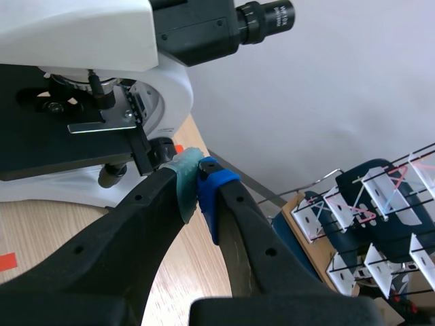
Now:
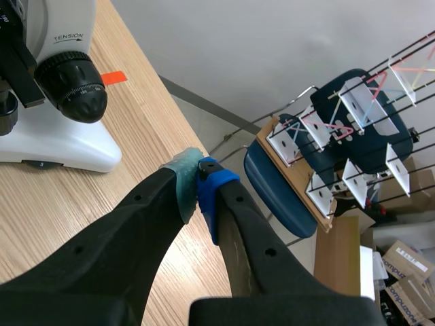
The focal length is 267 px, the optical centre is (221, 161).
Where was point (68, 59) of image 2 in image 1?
[161, 142]
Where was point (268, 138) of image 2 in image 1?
[293, 212]
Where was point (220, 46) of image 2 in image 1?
[256, 125]
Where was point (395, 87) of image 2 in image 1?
[417, 180]
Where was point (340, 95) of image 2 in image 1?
[363, 181]
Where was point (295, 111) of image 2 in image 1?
[320, 190]
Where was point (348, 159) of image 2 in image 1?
[371, 244]
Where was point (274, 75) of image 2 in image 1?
[302, 154]
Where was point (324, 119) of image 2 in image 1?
[348, 202]
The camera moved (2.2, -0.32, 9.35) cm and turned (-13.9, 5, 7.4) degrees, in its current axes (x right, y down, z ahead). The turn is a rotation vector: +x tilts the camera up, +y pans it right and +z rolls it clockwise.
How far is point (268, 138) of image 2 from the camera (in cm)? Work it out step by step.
Same point in image 1: (293, 212)
Lens distortion: small
With the camera's turn undone = (293, 212) rotated by (13.9, -5, -7.4) degrees = (269, 139)
Parallax in x = 269 − 268 = 1 px, too small to triangulate
Depth ≈ 107.9 cm
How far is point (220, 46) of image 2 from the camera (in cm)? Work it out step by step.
Same point in image 1: (256, 125)
Lens distortion: small
With the camera's turn undone = (256, 125) rotated by (13.9, -5, -7.4) degrees = (224, 53)
Parallax in y = 53 − 46 = 7 px, too small to triangulate
Depth ≈ 119.8 cm
